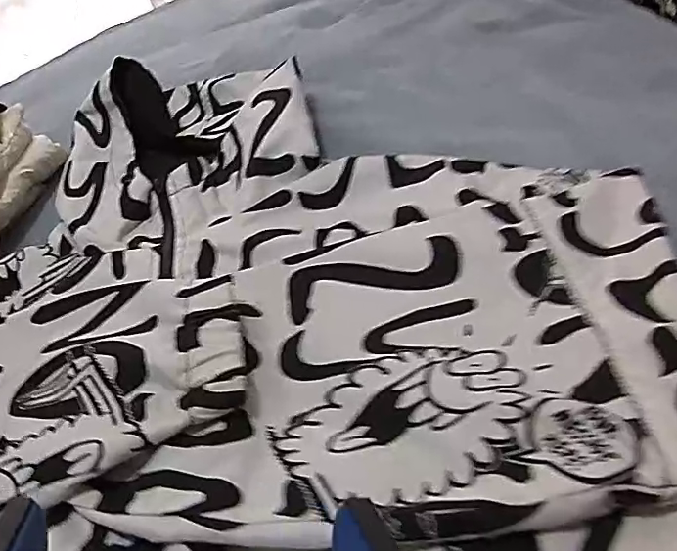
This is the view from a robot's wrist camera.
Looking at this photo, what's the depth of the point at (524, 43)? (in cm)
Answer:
Approximately 57.5 centimetres.
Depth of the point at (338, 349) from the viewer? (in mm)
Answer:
Somewhere near 321 millimetres.
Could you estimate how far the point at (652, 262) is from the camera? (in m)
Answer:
The camera is 0.291 metres from the point at (652, 262).
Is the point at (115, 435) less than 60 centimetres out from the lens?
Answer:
yes
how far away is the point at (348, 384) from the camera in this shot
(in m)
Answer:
0.297 metres from the camera.
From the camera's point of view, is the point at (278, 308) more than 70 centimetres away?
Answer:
no
